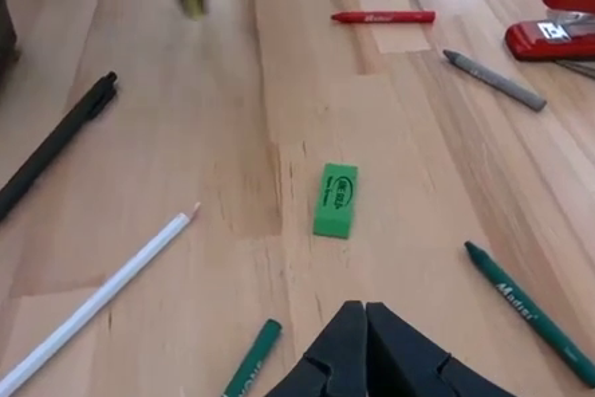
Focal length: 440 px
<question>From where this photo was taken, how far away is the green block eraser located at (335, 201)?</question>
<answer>about 24.4 centimeters</answer>
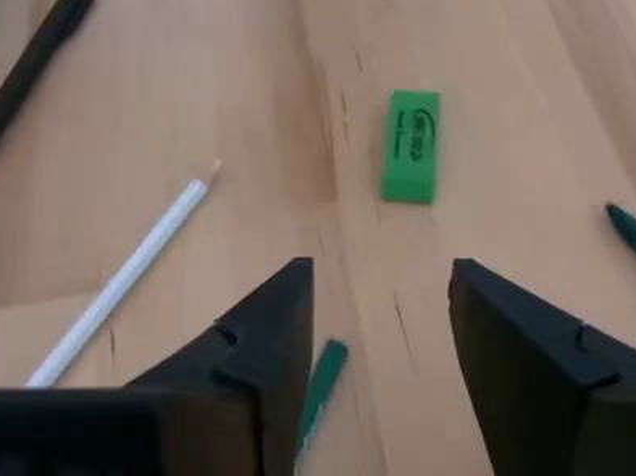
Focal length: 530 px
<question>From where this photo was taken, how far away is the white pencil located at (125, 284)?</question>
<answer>about 19.0 centimeters</answer>
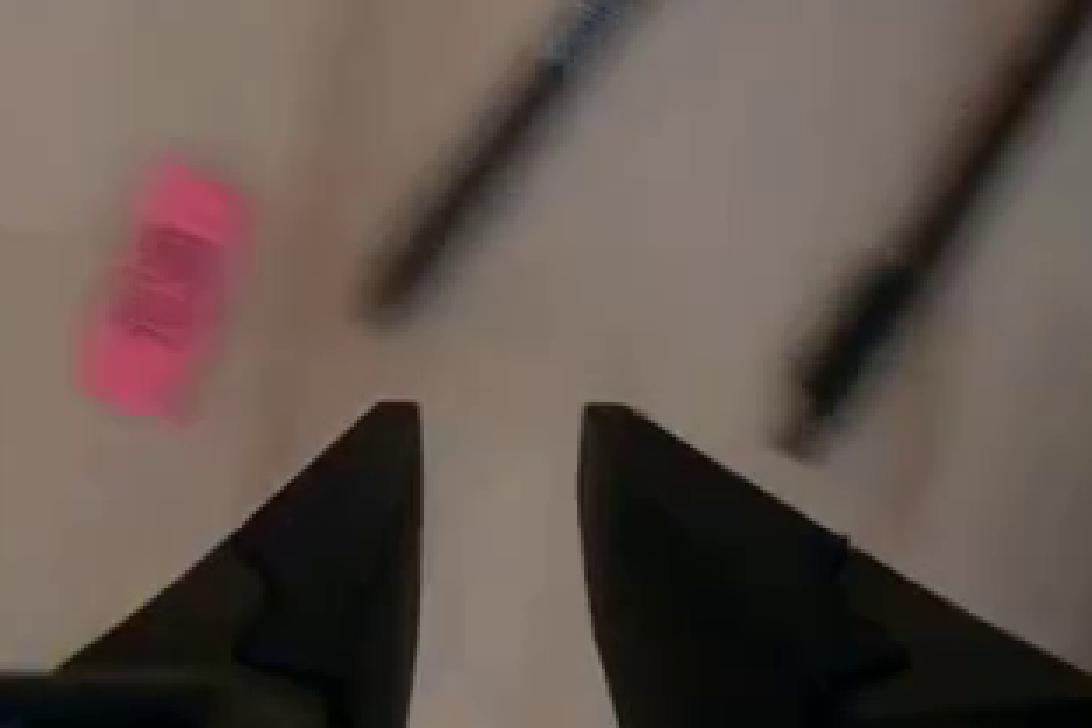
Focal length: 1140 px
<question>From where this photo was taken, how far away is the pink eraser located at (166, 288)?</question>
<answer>about 22.7 centimeters</answer>
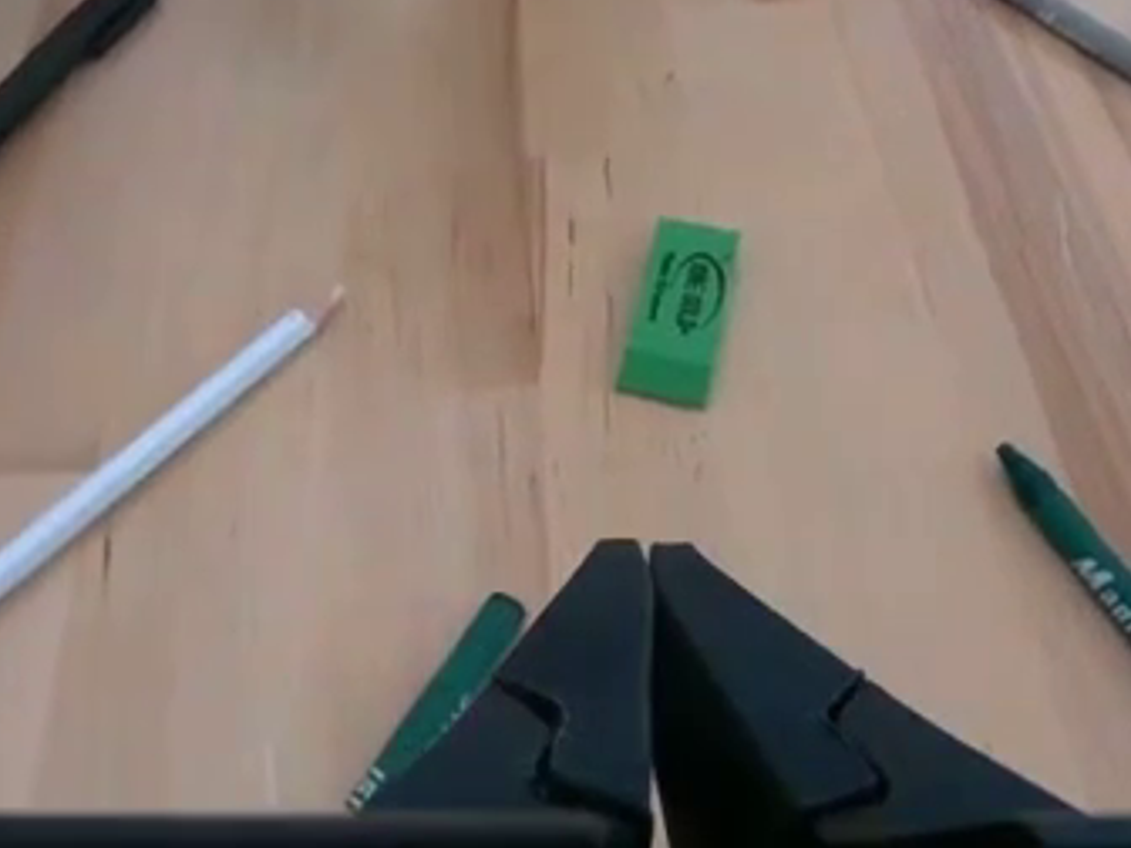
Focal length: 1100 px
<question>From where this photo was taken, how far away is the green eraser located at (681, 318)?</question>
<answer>about 24.4 centimeters</answer>
